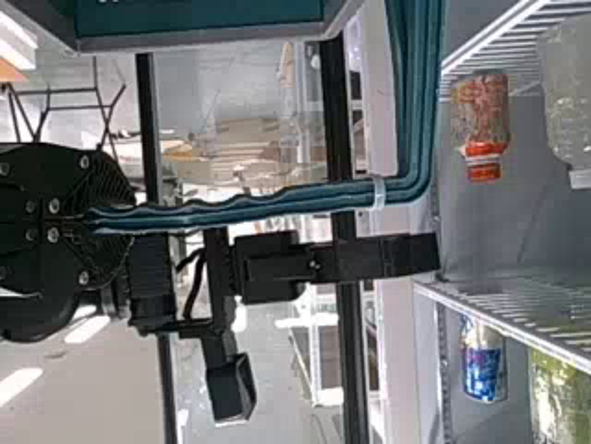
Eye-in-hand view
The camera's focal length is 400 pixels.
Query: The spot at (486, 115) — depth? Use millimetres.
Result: 499 millimetres
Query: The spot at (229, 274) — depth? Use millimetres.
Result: 323 millimetres
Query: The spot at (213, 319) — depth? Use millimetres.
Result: 328 millimetres
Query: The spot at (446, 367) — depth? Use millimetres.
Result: 629 millimetres
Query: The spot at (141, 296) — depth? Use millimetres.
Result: 334 millimetres
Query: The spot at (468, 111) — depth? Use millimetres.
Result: 508 millimetres
